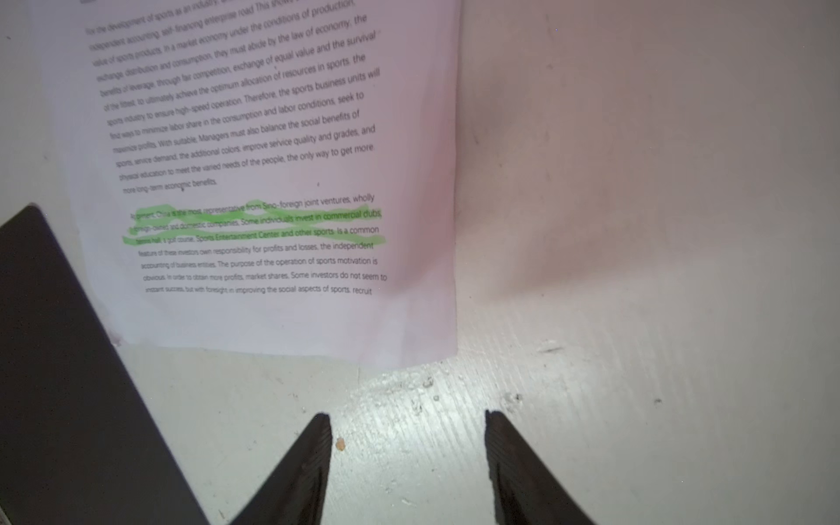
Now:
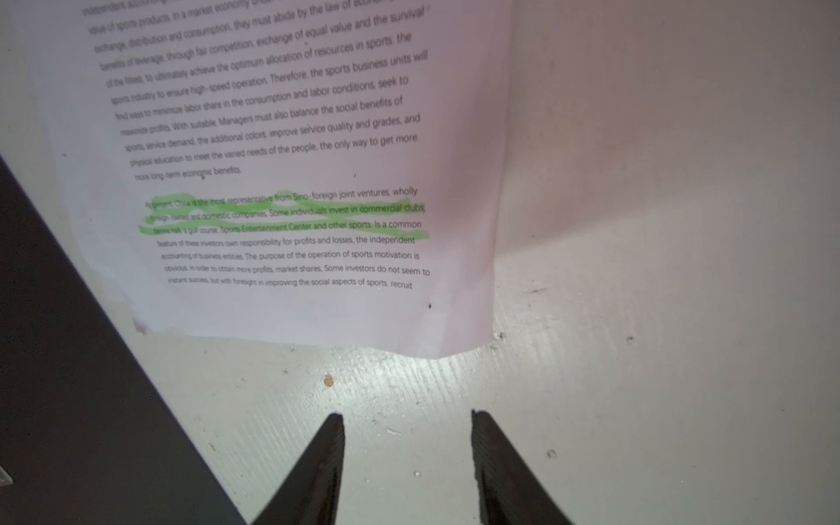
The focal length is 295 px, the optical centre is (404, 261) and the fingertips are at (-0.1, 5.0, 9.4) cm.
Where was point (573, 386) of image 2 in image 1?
[601, 454]
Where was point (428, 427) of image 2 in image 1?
[446, 497]
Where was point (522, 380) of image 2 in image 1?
[544, 446]
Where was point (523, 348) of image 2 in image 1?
[542, 410]
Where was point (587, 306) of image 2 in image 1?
[607, 365]
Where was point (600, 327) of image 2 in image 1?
[624, 388]
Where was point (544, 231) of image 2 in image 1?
[552, 288]
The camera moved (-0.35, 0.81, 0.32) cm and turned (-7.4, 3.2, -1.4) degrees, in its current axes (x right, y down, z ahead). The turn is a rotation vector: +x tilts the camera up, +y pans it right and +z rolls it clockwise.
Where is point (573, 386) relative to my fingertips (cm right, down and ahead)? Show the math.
Same point in image 1: (601, 454)
Lens distortion: small, but non-square pixels can throw off triangulation
Depth ≈ 14.3 cm
Right of the camera ≈ 8.2 cm
Down from the camera ≈ 5.7 cm
From the fingertips = (right, down, depth) − fingertips = (8.2, 5.7, 14.3) − (-0.1, 5.0, 9.4) = (8.3, 0.7, 4.9) cm
Would the fingertips close on that exact spot? no
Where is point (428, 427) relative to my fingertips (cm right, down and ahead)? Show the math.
Same point in image 1: (446, 497)
Lens distortion: small, but non-square pixels can throw off triangulation
Depth ≈ 16.6 cm
Right of the camera ≈ 1.4 cm
Down from the camera ≈ 8.7 cm
From the fingertips = (right, down, depth) − fingertips = (1.4, 8.7, 16.6) − (-0.1, 5.0, 9.4) = (1.5, 3.7, 7.2) cm
Would the fingertips close on that exact spot? no
